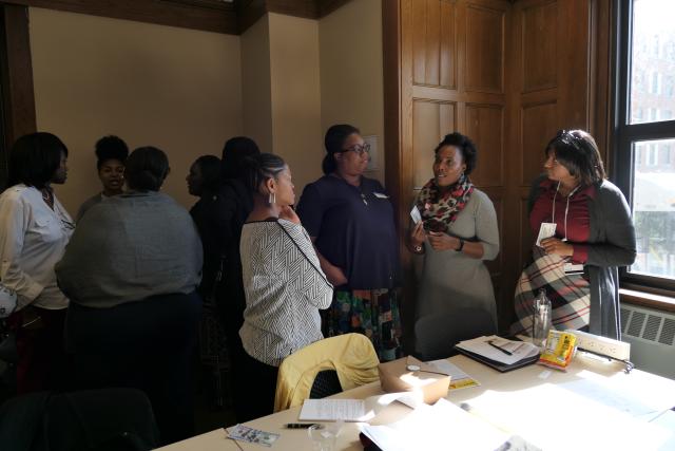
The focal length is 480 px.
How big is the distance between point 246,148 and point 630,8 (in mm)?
2199

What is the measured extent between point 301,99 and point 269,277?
2045 mm

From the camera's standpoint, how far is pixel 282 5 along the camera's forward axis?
325cm

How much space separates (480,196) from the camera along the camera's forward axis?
247cm

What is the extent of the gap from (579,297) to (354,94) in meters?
1.76

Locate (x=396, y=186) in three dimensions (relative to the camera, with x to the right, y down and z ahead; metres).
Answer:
(0.34, -0.22, 2.77)

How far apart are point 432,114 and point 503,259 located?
109 centimetres

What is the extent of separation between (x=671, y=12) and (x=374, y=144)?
1.67 metres

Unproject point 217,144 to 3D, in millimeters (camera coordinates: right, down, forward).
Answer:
(-942, -639, 3791)

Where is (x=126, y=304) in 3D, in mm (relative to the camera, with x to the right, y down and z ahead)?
(-791, 296, 1802)

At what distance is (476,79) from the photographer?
118 inches

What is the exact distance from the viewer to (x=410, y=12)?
2684mm

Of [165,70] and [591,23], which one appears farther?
[165,70]

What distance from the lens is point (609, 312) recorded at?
7.06ft

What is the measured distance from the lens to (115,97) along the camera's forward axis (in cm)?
341

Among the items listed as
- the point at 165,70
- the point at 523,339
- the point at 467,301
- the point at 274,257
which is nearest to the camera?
the point at 274,257

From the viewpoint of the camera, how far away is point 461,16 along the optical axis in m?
2.90

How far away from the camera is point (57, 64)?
319 centimetres

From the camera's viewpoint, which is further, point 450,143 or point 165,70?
point 165,70

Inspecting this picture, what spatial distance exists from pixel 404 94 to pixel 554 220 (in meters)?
1.06

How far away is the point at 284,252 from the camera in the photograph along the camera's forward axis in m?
1.65

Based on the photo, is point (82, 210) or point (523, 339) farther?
point (82, 210)

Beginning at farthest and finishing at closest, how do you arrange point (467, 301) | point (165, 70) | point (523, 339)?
point (165, 70)
point (467, 301)
point (523, 339)
